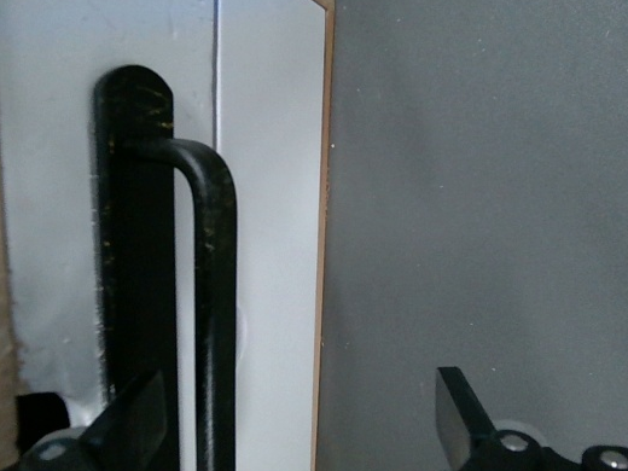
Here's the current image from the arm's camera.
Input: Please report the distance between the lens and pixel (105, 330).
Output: roughly 5.4 inches
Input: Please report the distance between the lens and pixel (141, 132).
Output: roughly 5.5 inches
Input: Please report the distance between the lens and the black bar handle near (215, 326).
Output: roughly 5.3 inches
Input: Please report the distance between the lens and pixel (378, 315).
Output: roughly 11.5 inches
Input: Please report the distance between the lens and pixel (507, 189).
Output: roughly 9.8 inches
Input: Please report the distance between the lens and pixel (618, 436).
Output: roughly 9.7 inches
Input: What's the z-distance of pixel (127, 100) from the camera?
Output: roughly 5.3 inches
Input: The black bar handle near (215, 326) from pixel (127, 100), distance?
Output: roughly 2.7 inches
